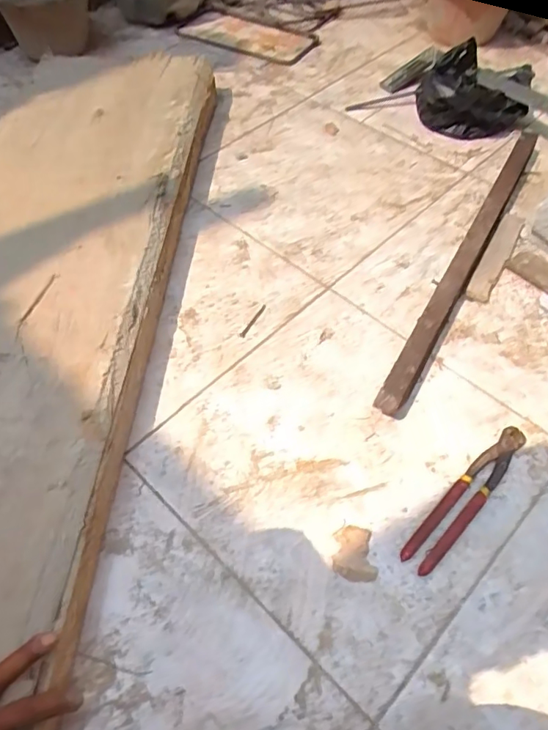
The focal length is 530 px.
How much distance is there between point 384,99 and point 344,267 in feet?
1.70

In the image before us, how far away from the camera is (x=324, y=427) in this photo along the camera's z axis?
0.69 metres

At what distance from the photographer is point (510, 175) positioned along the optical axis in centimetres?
91.7

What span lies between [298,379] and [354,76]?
0.84 meters

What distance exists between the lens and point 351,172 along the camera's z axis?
3.198 ft

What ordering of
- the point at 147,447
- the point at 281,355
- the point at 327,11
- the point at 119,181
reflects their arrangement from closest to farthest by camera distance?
1. the point at 147,447
2. the point at 281,355
3. the point at 119,181
4. the point at 327,11

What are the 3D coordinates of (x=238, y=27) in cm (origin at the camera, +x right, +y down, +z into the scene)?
(-8.8, -84.0, 130.8)

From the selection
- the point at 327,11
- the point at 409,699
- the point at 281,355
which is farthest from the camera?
the point at 327,11

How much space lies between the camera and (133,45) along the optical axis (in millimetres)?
1245

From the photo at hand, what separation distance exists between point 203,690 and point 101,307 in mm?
462

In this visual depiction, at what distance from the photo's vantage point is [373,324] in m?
0.78

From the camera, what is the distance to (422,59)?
1.12 meters

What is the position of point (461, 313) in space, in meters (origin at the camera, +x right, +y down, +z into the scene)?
(0.281, -0.077, 0.790)

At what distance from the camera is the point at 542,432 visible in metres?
0.68

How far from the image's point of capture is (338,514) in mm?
618

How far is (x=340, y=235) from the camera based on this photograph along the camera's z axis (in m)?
0.89

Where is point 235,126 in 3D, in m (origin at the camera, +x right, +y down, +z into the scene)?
(-0.079, -0.487, 1.072)

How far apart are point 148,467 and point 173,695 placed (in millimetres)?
249

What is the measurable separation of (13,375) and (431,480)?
0.53 metres

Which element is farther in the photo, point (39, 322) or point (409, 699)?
point (39, 322)

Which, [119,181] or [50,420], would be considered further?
[119,181]

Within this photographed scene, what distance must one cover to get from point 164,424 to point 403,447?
30.8cm

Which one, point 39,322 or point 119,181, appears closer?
point 39,322
